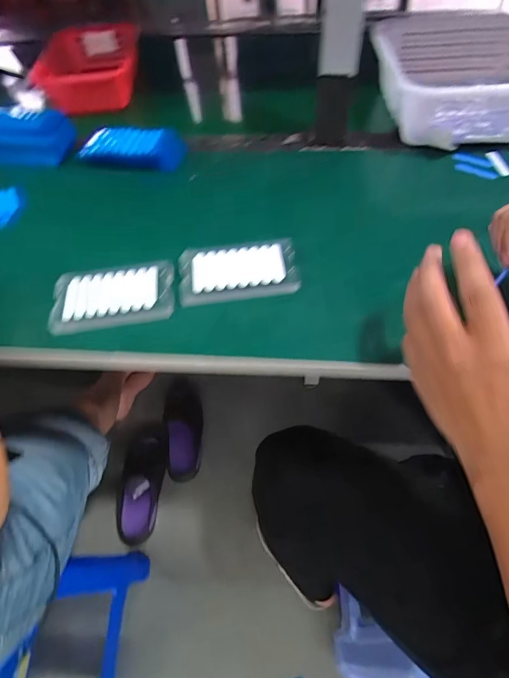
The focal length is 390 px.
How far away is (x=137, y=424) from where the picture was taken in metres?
1.09

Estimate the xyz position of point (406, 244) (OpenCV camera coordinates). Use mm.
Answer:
(239, -149, 609)

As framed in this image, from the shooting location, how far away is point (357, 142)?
0.54 metres

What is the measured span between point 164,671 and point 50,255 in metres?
0.88

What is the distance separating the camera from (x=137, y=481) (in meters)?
0.97

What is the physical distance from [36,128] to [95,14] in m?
0.95

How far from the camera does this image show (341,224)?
0.60 meters

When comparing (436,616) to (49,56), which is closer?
(436,616)

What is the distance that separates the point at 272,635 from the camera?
89.1 cm

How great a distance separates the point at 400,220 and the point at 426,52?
29.5 cm

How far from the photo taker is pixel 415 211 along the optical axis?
58.9 cm

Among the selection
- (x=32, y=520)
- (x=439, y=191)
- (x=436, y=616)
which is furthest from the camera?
(x=439, y=191)

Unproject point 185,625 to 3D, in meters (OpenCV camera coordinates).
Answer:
(-0.158, 0.655, 0.885)

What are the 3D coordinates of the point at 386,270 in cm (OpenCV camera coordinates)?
(21.2, -11.0, 62.0)

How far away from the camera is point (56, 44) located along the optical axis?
0.73m

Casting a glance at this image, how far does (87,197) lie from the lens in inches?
21.29

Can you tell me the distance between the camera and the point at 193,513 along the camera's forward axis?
988 mm

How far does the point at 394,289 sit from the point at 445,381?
370 millimetres

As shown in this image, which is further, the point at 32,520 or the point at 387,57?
the point at 387,57

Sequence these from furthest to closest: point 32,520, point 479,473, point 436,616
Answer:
point 32,520 → point 436,616 → point 479,473

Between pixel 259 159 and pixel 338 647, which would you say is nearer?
pixel 259 159

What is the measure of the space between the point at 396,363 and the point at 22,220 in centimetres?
50.4

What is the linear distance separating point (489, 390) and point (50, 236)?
553 millimetres
